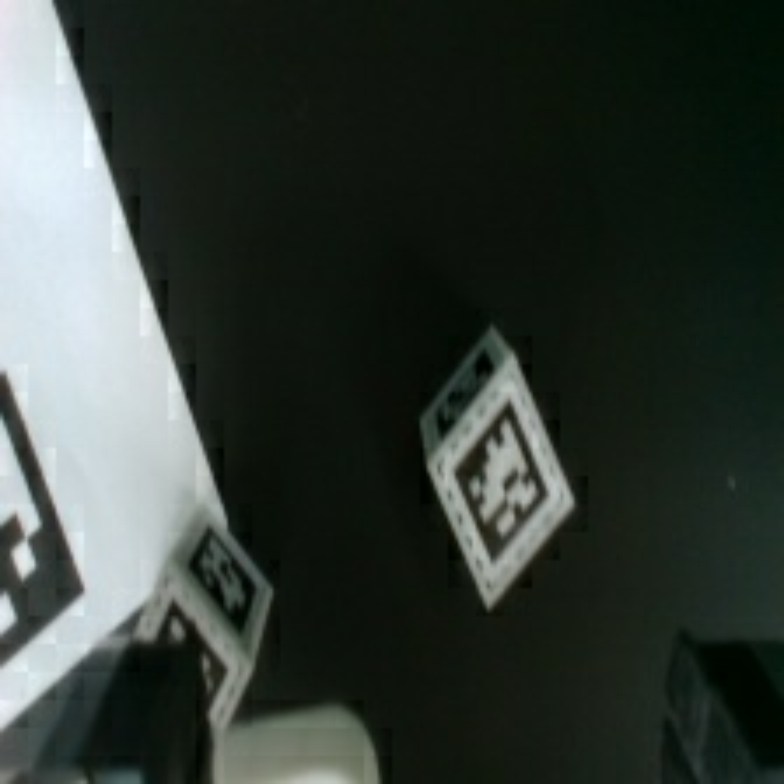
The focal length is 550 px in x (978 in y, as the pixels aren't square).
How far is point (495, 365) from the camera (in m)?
0.162
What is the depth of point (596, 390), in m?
0.186
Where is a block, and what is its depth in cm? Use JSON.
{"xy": [498, 481], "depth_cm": 15.7}
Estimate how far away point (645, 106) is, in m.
0.177
